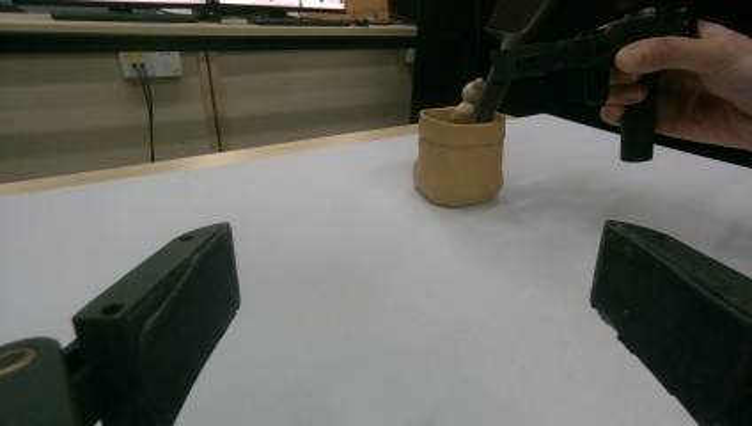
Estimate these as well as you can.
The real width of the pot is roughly 3.0 inches.
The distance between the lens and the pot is 12.9 inches.
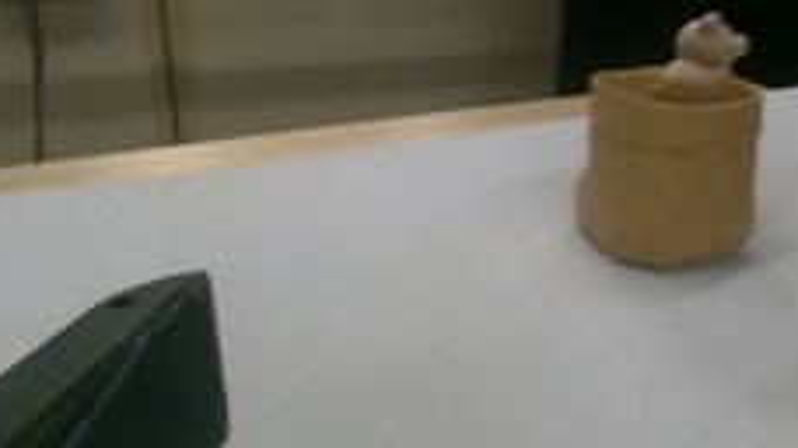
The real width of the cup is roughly 2.9 inches.
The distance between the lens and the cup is 12.7 inches.
